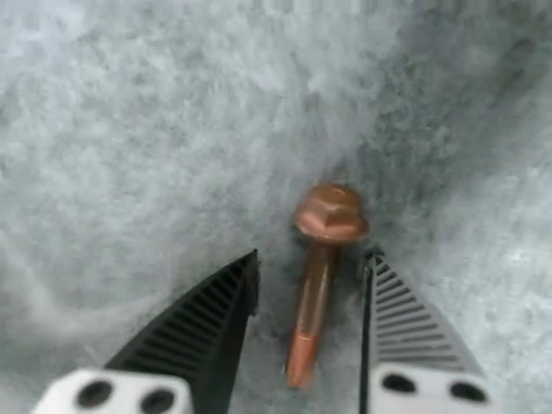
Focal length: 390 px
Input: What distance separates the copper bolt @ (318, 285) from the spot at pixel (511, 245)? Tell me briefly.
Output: Roughly 0.059 meters in a straight line.
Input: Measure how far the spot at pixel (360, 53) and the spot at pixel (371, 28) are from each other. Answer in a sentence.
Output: It's about 0.007 meters.
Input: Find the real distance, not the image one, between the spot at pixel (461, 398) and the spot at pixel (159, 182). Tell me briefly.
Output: approx 0.103 meters
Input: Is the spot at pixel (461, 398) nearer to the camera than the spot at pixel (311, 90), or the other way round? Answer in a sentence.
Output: That's the spot at pixel (461, 398).
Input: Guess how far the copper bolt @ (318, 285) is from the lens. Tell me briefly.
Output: Maybe 0.121 meters.
